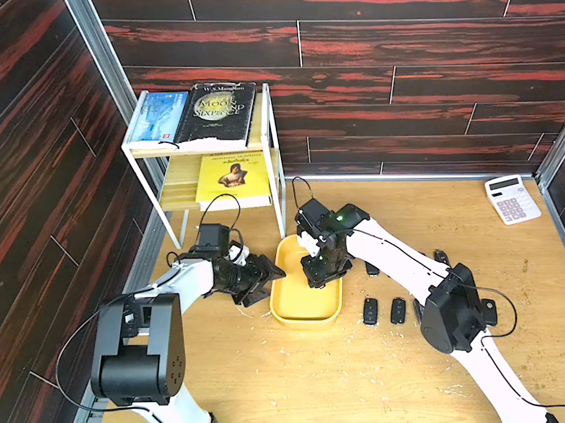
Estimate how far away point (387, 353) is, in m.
0.892
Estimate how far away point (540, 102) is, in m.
1.050
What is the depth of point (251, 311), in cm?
95.5
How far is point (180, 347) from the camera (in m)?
0.513
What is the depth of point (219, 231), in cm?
79.9
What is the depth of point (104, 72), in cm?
94.9
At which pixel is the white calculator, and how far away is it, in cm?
(511, 195), 116.0 cm
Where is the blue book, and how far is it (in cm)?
(160, 118), 87.0 cm
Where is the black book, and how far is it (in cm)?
(211, 110), 88.0 cm
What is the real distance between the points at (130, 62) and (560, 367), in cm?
121.8
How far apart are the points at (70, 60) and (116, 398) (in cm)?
72.1
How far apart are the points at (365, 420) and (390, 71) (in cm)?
79.5
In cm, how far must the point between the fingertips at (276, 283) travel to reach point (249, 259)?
10.6
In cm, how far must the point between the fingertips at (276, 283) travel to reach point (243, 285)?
12.2
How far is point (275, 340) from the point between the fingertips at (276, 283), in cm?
12.9
